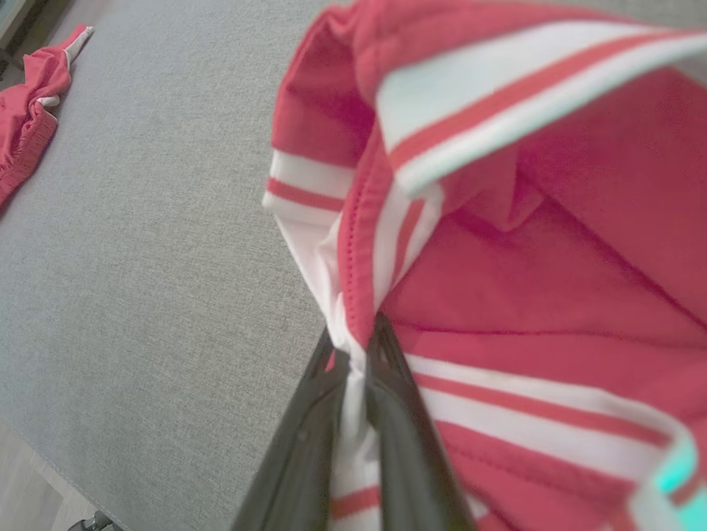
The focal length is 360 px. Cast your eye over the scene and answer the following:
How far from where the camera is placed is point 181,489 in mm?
191

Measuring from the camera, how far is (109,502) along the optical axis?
0.220 metres

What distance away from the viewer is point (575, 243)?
0.108 metres

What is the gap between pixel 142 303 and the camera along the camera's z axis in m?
0.234

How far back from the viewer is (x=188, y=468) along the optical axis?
0.191 m

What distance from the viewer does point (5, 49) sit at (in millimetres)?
1615

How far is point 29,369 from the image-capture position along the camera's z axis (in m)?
0.280

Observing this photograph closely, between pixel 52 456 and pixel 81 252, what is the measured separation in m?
0.154

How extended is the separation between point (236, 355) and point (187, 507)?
3.55 inches

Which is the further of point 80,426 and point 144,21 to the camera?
point 144,21

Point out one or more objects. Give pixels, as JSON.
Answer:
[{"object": "garment", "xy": [579, 280]}]

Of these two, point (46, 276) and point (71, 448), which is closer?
point (71, 448)

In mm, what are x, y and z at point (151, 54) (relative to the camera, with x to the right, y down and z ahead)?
(-189, -196, 349)

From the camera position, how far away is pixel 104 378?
9.25 inches

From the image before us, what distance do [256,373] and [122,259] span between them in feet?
0.480

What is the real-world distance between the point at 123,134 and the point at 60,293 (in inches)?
5.51

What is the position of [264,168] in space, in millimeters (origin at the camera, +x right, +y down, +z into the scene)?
(-53, -58, 223)

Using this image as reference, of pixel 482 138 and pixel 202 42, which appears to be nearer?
pixel 482 138
